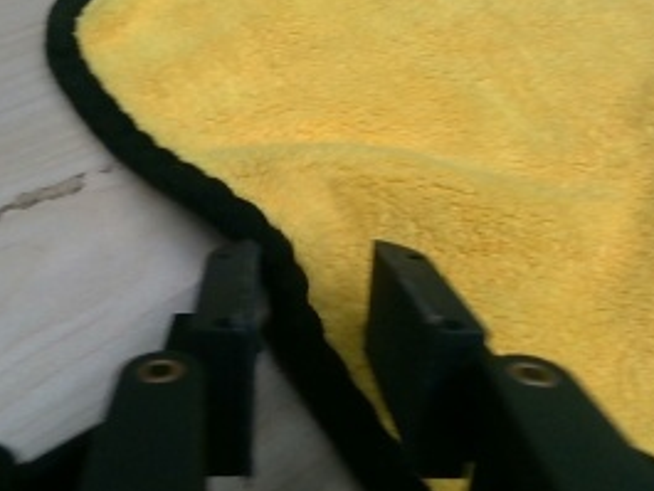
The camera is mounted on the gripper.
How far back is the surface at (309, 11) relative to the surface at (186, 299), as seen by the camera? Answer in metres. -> Depth difference is 0.057 m.
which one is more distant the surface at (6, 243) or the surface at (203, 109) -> The surface at (203, 109), by depth.
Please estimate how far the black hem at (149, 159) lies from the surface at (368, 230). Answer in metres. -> About 0.060 m.
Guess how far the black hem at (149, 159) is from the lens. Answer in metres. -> Looks like 0.133 m.
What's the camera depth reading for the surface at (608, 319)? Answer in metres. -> The surface at (608, 319) sits about 0.128 m away.
